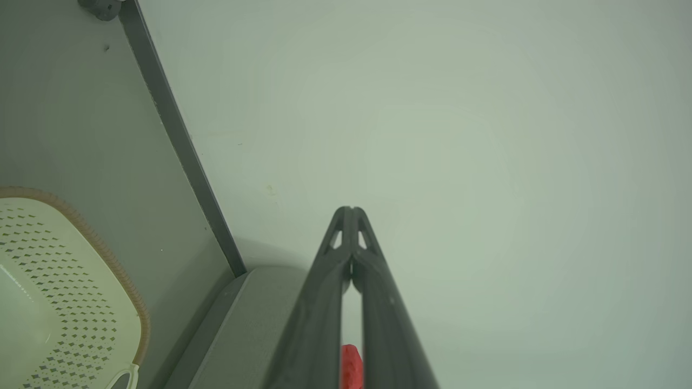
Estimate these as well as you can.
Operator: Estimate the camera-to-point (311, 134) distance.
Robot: 0.571 meters
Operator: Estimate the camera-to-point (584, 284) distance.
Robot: 0.688 meters
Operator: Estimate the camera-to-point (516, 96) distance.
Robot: 0.485 meters
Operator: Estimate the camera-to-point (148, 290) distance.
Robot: 0.536 meters
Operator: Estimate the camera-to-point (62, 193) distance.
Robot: 0.386 meters
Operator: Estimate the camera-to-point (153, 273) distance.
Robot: 0.549 meters
